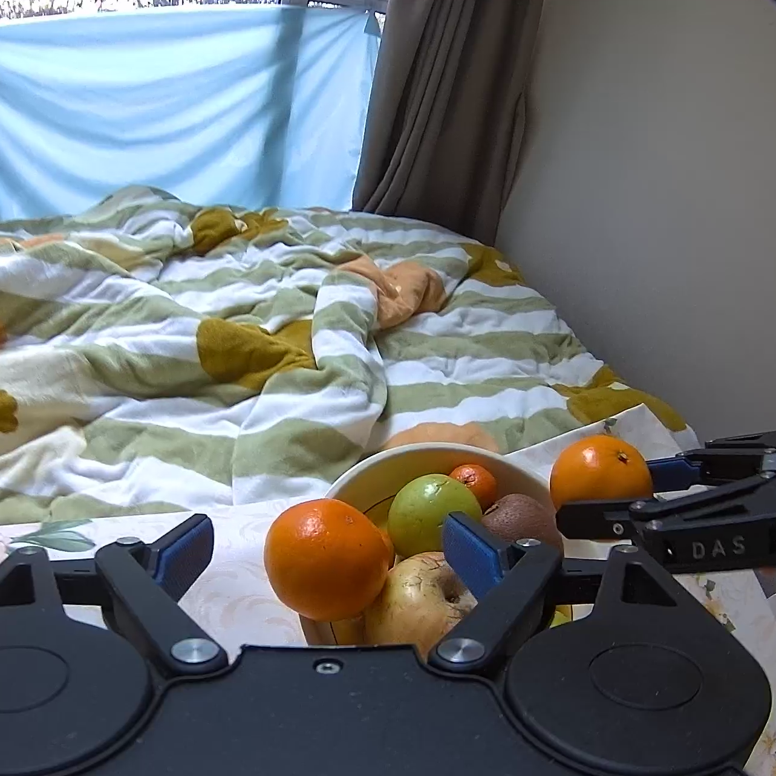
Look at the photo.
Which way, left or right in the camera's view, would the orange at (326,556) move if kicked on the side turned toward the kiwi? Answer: Left.
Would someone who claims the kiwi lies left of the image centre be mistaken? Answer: Yes.
